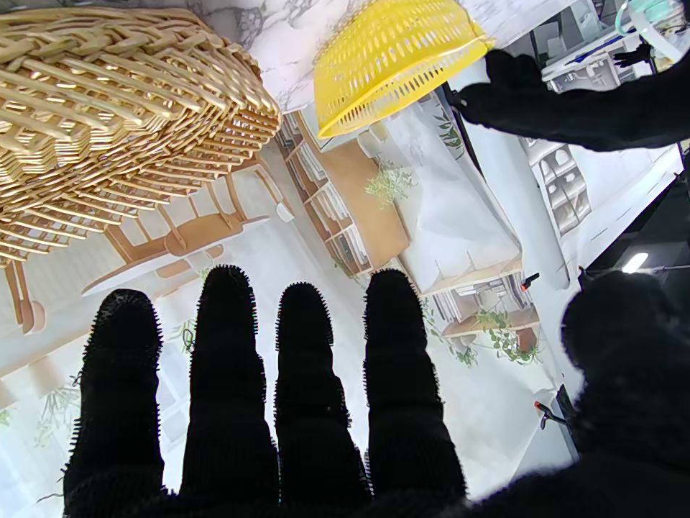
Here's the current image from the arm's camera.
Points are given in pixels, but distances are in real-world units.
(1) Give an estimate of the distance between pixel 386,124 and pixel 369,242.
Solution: 14.4 inches.
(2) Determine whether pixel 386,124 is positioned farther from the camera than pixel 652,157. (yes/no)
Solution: No.
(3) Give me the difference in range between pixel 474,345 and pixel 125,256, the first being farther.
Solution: 22.9 inches.
